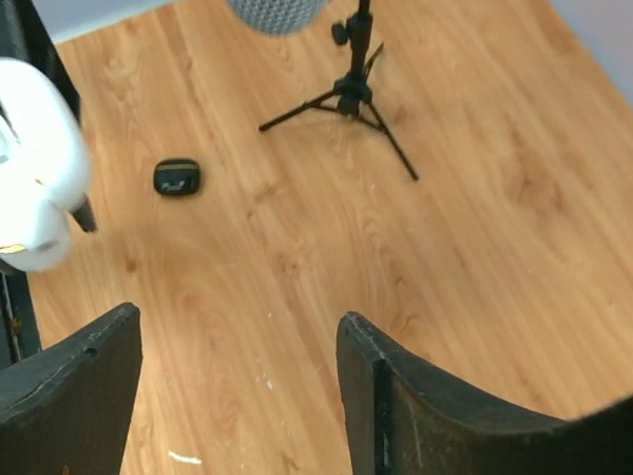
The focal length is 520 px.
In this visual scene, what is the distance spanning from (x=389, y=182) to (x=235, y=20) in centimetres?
30.7

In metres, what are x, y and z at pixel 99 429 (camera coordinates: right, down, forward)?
(-0.045, 0.039, 0.101)

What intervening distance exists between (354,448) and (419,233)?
469mm

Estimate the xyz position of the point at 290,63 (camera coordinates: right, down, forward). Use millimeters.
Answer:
(-34, -217, 659)

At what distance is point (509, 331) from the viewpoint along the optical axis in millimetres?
535

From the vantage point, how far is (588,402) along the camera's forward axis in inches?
20.08

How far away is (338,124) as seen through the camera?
62.6 centimetres

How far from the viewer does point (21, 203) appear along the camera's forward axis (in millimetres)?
134

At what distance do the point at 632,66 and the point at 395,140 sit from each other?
270 millimetres

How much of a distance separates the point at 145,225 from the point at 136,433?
0.732 feet

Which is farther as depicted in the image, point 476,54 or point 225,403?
point 476,54

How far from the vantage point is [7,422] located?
0.066m

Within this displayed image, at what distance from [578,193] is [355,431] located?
556 millimetres

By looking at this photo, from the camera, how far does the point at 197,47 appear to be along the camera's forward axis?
66.9cm

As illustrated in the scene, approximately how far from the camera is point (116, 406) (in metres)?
0.113

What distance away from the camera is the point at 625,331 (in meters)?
0.537

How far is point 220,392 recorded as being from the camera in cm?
50.5

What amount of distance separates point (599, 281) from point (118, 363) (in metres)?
0.550

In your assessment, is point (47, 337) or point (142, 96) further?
point (142, 96)

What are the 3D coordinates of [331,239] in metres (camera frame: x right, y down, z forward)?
(0.014, 0.003, 0.569)

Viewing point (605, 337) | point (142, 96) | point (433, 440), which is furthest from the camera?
point (142, 96)

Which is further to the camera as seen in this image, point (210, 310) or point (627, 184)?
point (627, 184)

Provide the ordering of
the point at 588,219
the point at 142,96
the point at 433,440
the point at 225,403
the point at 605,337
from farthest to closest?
the point at 142,96
the point at 588,219
the point at 605,337
the point at 225,403
the point at 433,440
